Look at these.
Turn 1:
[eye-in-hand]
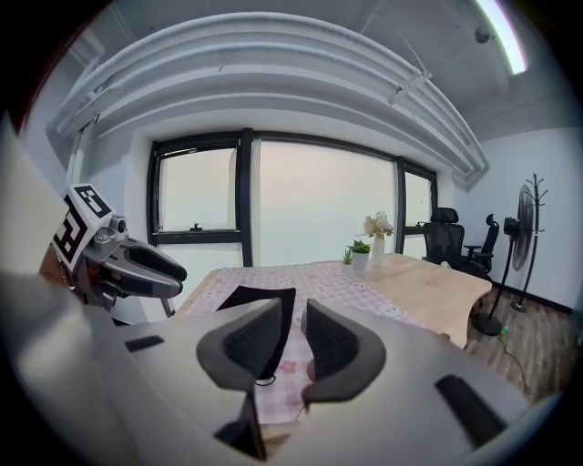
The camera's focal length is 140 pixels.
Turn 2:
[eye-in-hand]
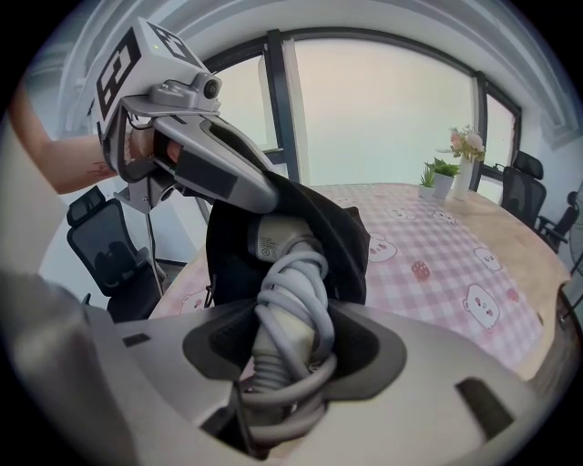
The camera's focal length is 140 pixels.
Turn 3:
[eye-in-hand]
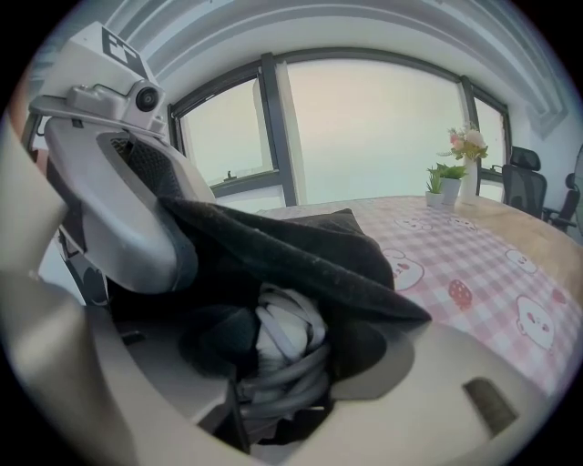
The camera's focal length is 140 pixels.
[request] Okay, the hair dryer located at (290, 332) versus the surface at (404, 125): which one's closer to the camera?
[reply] hair dryer located at (290, 332)
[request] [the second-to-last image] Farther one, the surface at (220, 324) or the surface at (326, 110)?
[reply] surface at (326, 110)
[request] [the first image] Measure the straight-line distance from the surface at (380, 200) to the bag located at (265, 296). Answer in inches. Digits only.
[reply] 61.2
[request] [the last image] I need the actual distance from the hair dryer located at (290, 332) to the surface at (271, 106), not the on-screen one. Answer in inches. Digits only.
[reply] 41.6
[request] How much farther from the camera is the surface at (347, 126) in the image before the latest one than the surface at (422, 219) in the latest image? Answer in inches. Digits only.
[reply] 19.0
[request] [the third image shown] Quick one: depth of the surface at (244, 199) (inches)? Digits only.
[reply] 39.9
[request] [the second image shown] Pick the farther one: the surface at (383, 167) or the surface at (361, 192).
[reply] surface at (383, 167)
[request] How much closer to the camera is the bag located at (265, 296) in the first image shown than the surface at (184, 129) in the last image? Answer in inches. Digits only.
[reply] 13.3
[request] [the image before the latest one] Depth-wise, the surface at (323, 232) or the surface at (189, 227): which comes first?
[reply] surface at (323, 232)
